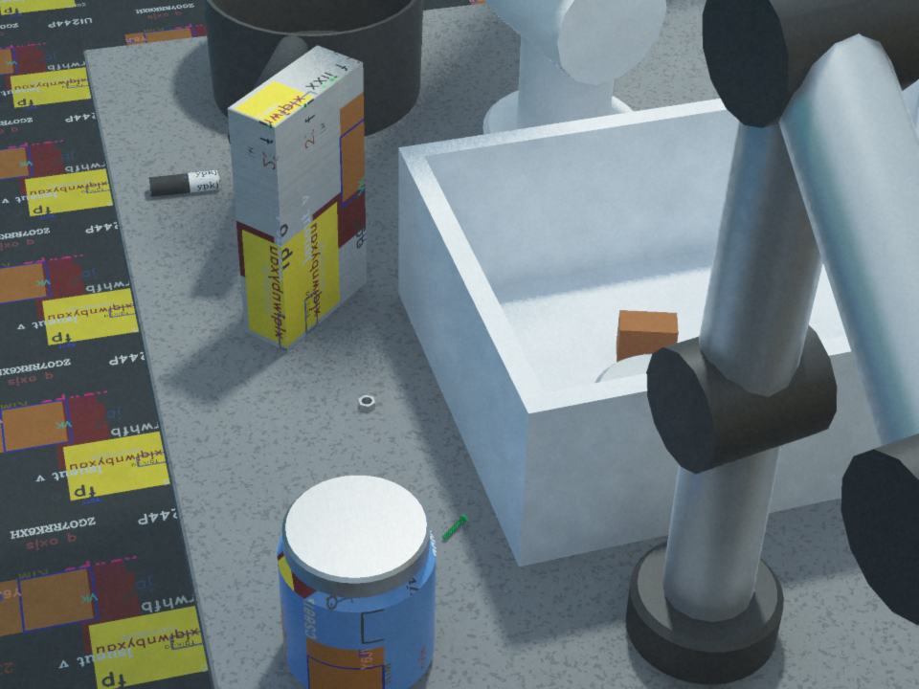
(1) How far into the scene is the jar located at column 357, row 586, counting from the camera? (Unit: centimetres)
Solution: 86.9 centimetres.
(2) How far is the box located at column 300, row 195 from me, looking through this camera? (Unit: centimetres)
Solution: Estimated at 108.7 centimetres.
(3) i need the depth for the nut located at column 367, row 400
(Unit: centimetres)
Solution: That's 111.1 centimetres.
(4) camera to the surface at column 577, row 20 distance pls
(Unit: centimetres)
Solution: The camera is 117.7 centimetres from the surface at column 577, row 20.
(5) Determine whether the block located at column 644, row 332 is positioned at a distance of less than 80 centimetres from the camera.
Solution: no
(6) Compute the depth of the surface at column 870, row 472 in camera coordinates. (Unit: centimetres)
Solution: Roughly 61.3 centimetres from the viewpoint.
